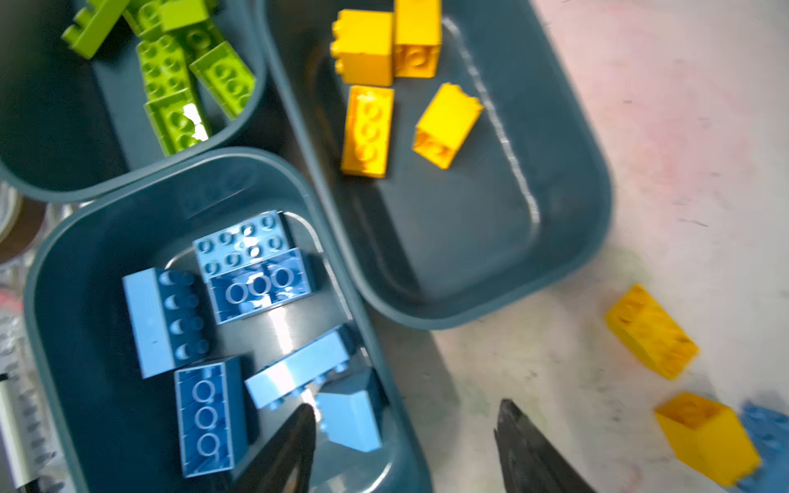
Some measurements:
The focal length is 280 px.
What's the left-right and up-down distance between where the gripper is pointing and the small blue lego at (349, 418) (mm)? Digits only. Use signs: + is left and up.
[28, -66]
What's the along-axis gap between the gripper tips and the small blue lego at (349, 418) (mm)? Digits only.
45
